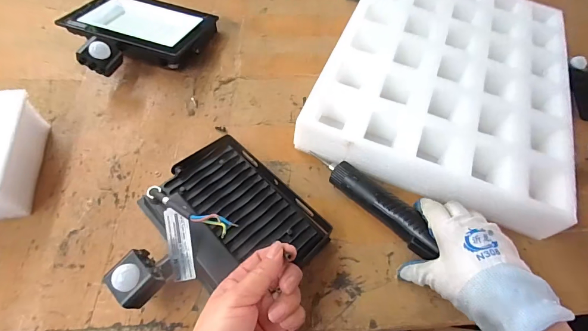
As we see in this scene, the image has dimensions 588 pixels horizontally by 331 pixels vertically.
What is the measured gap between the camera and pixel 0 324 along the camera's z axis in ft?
1.075

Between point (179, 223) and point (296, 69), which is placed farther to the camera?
point (296, 69)

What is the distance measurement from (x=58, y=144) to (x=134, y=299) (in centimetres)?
24.9

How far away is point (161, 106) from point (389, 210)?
0.336m

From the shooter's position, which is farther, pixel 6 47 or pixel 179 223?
pixel 6 47

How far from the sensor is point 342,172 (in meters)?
0.402

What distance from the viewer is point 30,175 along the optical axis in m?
0.403

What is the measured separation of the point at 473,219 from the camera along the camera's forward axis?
0.332 m

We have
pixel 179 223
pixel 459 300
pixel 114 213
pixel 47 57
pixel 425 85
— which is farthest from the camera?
pixel 47 57

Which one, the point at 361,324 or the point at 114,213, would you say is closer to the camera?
the point at 361,324

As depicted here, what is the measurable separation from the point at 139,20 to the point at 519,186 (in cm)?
58.6

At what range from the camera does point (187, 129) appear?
0.461 m

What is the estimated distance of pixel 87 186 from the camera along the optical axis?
1.335 ft

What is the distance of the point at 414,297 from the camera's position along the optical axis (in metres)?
0.356

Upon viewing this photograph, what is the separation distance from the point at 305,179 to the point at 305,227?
7.6 cm

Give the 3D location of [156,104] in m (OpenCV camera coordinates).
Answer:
(-0.189, -0.085, 0.477)

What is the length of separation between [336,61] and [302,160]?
0.460 feet

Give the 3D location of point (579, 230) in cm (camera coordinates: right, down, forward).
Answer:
(36.4, 8.3, 40.8)

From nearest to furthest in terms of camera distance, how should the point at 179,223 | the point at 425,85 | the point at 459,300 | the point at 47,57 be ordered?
the point at 459,300
the point at 179,223
the point at 425,85
the point at 47,57

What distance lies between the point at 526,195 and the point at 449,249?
0.434ft

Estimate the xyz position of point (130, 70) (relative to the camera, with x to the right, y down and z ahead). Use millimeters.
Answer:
(-242, -142, 513)

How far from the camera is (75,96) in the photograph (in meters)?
0.483

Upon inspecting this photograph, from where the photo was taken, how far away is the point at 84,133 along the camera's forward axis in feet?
1.471
